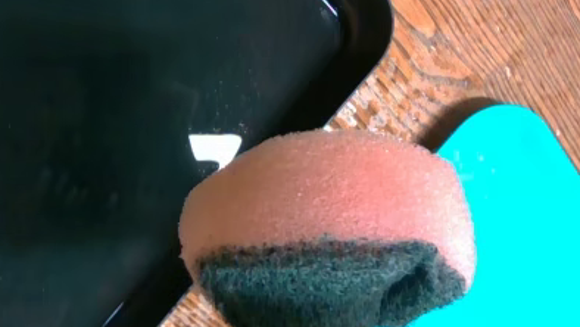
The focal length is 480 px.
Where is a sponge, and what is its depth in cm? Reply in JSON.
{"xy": [327, 226], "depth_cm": 6.8}
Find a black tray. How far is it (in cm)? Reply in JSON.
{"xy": [81, 25], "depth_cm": 20.9}
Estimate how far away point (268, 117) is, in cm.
24.5
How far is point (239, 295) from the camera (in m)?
0.068
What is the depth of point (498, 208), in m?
0.311
